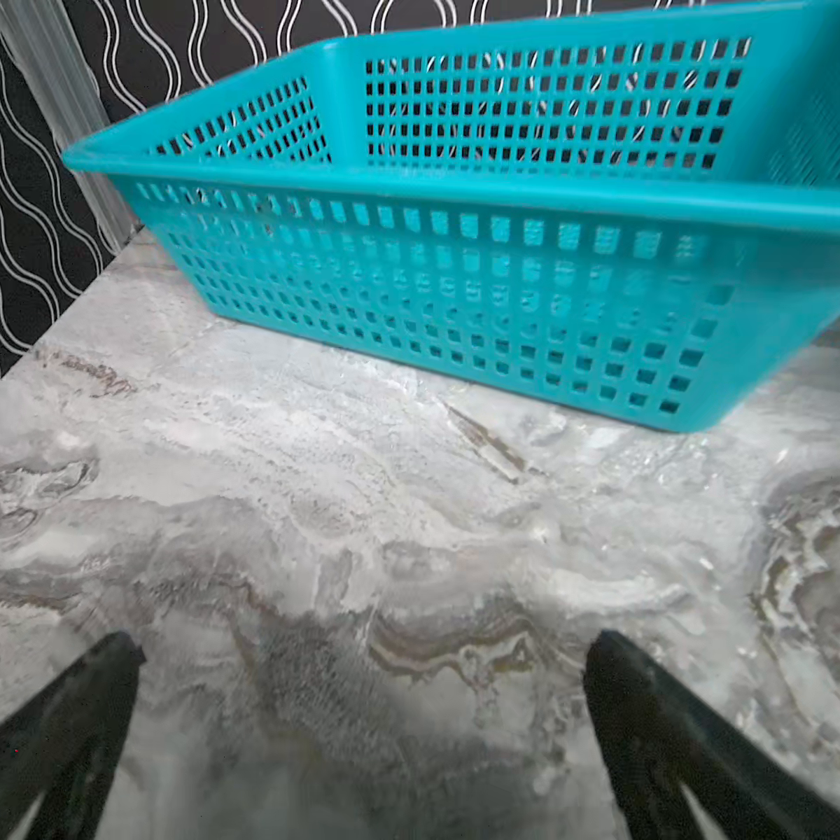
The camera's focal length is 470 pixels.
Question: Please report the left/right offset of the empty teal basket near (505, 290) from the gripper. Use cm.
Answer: 5.3 cm to the right

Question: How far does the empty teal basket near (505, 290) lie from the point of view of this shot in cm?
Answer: 18.0 cm

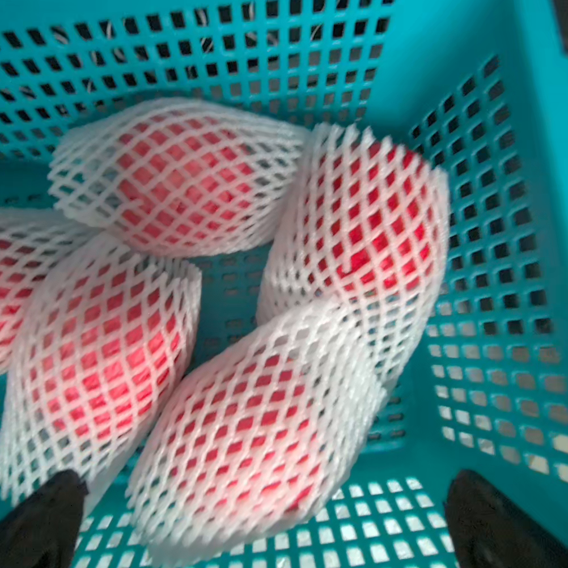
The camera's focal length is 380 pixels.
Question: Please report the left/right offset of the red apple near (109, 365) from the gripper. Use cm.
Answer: 7.0 cm to the left

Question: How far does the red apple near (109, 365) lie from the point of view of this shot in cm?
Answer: 16.8 cm

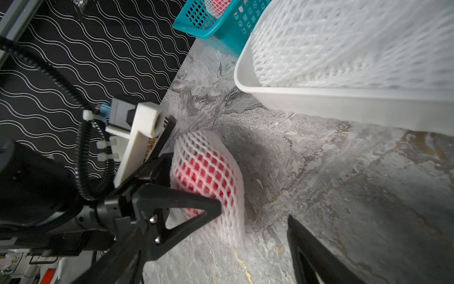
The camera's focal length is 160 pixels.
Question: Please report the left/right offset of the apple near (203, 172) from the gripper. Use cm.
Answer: 1.8 cm to the left

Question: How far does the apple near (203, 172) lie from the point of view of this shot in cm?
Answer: 15.8 cm

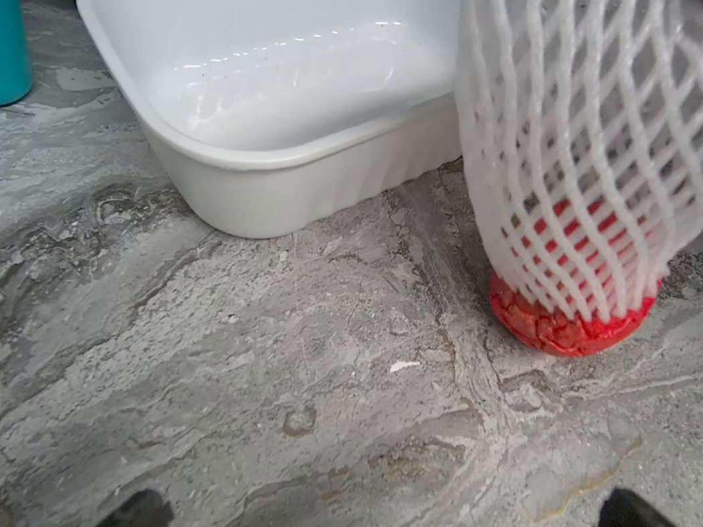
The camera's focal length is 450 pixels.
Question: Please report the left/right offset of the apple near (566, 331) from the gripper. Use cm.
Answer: 7.6 cm to the right

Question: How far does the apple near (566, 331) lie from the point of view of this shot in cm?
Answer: 19.2 cm

